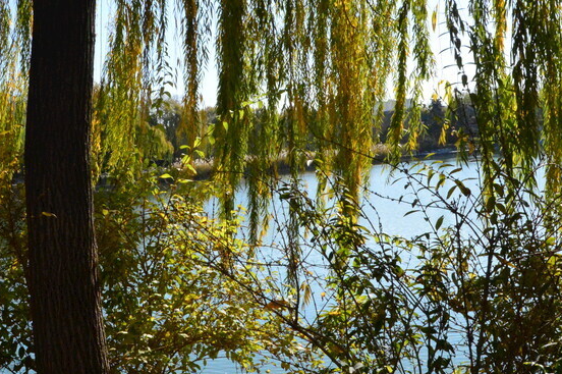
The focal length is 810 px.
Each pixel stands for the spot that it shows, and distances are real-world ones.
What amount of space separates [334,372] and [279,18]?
1.69 meters

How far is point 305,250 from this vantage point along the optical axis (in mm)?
3159

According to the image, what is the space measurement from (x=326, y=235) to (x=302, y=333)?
0.96 ft

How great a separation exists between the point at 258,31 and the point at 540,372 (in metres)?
1.88

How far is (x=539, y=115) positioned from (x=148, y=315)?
66.8 inches

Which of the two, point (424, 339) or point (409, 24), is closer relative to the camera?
point (424, 339)

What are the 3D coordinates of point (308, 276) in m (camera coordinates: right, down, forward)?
(0.09, 0.29, 2.69)

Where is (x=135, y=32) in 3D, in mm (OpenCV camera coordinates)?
(-635, -678, 3482)

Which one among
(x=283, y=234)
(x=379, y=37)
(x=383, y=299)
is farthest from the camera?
(x=379, y=37)

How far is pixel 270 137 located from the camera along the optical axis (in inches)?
136

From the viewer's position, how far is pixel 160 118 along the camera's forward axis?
3606 mm

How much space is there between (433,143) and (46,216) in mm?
1958

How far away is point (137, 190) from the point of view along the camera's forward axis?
3.39 m

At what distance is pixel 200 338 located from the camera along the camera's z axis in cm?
321

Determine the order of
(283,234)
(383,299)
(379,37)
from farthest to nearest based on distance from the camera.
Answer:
1. (379,37)
2. (283,234)
3. (383,299)

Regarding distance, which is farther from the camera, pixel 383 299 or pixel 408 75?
pixel 408 75

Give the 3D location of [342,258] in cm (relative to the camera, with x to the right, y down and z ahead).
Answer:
(18, 21, 238)

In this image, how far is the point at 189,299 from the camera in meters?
3.33

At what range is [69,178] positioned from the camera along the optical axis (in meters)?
2.59

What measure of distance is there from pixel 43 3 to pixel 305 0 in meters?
1.19

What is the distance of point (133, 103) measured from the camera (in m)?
3.55

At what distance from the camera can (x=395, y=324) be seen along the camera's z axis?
2558 mm
